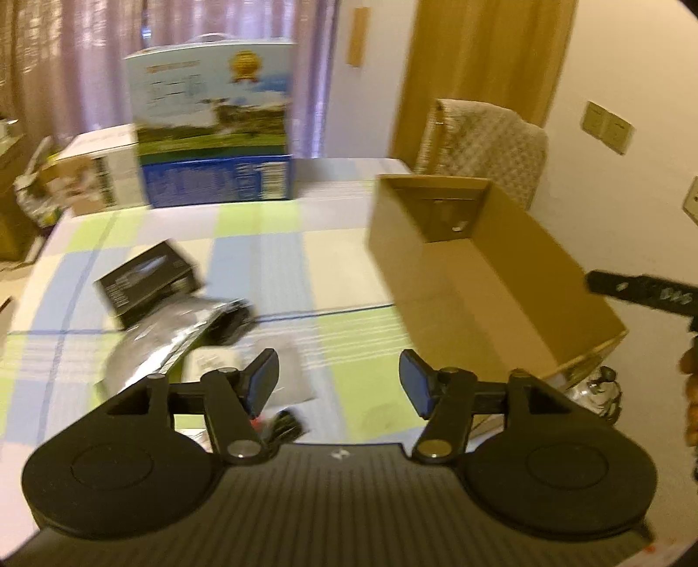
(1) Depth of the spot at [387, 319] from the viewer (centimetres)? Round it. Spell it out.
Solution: Forty-three centimetres
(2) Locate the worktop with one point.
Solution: [349, 244]
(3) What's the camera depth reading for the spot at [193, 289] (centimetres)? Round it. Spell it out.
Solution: Forty-one centimetres
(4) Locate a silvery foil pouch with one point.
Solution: [162, 345]
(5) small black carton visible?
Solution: Yes
